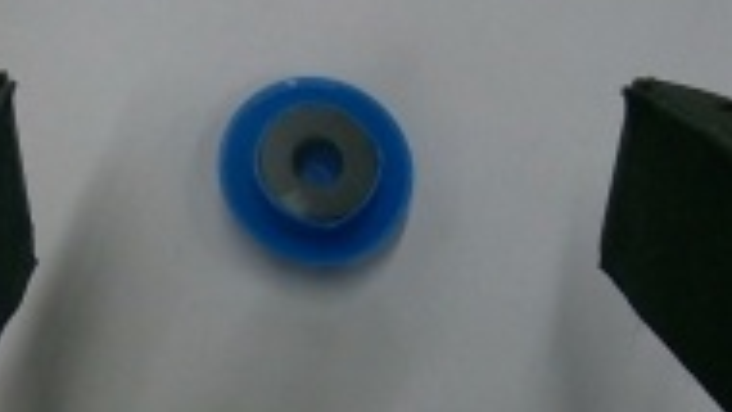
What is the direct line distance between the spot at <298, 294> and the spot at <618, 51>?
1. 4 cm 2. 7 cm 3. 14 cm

2

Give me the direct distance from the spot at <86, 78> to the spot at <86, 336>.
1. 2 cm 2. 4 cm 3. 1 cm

2

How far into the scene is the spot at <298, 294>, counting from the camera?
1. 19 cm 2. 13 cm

2

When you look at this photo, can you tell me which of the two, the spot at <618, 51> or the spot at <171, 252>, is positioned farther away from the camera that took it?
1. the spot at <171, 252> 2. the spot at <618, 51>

2

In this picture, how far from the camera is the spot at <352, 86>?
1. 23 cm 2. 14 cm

2

